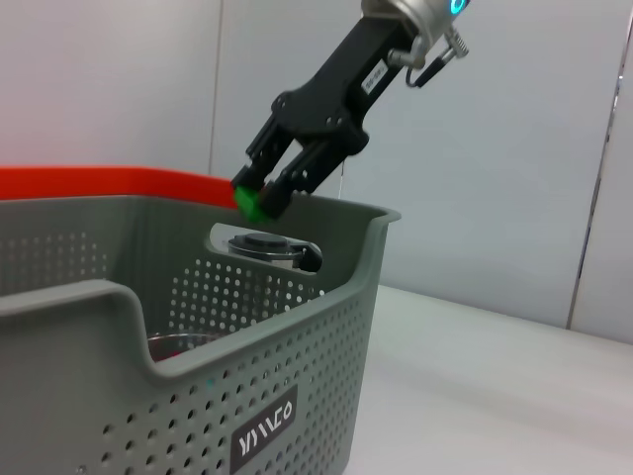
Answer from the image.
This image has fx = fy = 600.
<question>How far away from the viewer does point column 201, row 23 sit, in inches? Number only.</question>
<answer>24.4</answer>
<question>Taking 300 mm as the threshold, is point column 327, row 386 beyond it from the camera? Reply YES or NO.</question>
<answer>YES.</answer>
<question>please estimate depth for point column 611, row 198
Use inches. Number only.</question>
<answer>32.1</answer>
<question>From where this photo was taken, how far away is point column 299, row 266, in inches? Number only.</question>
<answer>24.9</answer>
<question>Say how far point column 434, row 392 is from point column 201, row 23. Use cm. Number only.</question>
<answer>43.8</answer>
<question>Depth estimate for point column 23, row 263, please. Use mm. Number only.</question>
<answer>442</answer>
